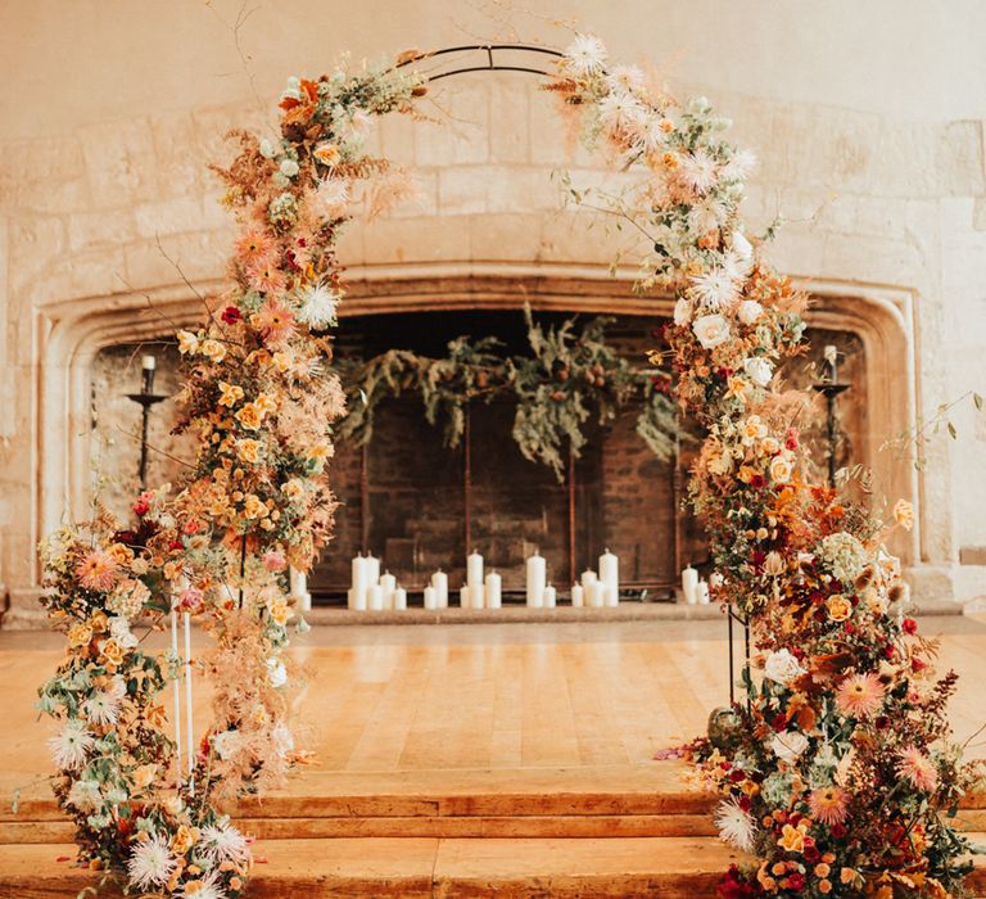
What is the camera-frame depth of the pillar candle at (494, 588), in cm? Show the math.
Opposite edges: (493, 571), (493, 609)
Real size across the view ≈ 23.8 cm
Size in the image = 609 - 571 = 38 px
Focal length ≈ 1020 px
Distance = focal length × real size / size in the image = 1020 × 23.8 / 38 = 638.8 cm
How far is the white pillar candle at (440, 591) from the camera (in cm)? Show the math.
Opposite edges: (440, 570), (439, 609)
Real size across the view ≈ 25.0 cm
Size in the image = √((440 - 439)² + (609 - 570)²) = 39 px
Distance = focal length × real size / size in the image = 1020 × 25.0 / 39 = 653.8 cm
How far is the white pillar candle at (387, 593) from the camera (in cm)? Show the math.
Opposite edges: (387, 571), (391, 610)
Real size across the view ≈ 24.6 cm
Size in the image = √((391 - 387)² + (610 - 571)²) = 39 px
Distance = focal length × real size / size in the image = 1020 × 24.6 / 39 = 643.4 cm
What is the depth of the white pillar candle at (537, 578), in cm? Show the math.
Opposite edges: (536, 554), (536, 608)
Real size across the view ≈ 34.7 cm
Size in the image = 608 - 554 = 54 px
Distance = focal length × real size / size in the image = 1020 × 34.7 / 54 = 655.4 cm
